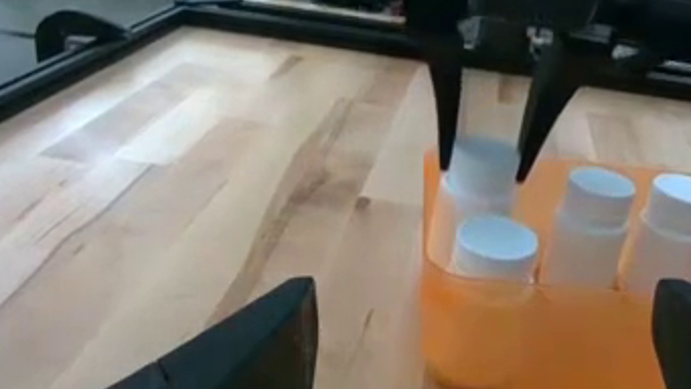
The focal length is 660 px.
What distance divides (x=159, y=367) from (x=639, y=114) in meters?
0.61

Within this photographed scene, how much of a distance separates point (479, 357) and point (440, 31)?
0.14m

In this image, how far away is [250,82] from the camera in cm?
59.9

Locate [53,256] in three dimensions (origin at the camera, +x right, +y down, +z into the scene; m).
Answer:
(-0.153, 0.033, 0.368)

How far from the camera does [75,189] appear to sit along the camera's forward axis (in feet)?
1.41

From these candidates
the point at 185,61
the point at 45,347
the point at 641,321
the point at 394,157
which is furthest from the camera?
the point at 185,61

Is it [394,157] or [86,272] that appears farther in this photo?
[394,157]

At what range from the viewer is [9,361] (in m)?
0.30

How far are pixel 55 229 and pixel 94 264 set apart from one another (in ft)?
0.14

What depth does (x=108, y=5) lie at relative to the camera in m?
3.24

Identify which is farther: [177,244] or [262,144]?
[262,144]

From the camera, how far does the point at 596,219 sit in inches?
12.69

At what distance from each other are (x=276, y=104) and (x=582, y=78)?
31.7cm

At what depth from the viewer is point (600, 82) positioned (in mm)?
657

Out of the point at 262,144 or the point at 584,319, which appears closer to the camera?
the point at 584,319

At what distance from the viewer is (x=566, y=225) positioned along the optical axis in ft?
1.10

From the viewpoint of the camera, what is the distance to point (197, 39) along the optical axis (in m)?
0.69

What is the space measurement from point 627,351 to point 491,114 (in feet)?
1.10

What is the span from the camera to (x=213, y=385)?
0.07 meters

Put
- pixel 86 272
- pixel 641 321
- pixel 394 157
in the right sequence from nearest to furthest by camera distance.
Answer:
pixel 641 321 < pixel 86 272 < pixel 394 157

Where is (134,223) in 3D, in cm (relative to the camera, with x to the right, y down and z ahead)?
(-12.0, 1.7, 39.7)

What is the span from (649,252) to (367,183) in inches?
7.46

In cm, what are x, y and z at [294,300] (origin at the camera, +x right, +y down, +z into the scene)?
(-0.7, 1.5, 9.6)
